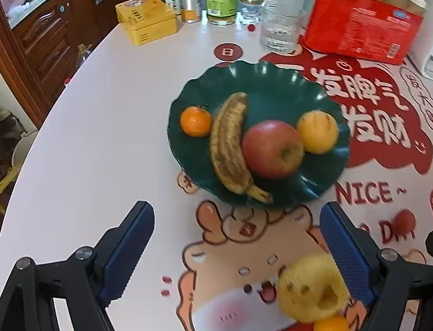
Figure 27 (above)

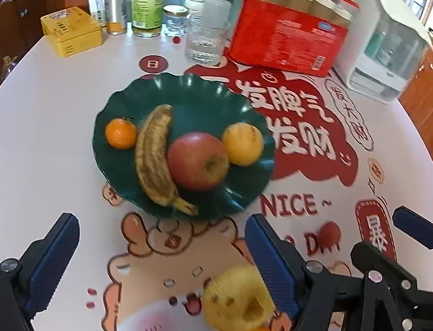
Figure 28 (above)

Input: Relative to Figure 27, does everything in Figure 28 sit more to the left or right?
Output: left
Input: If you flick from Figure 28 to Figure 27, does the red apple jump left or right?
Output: right
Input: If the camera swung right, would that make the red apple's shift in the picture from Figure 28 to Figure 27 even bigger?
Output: no
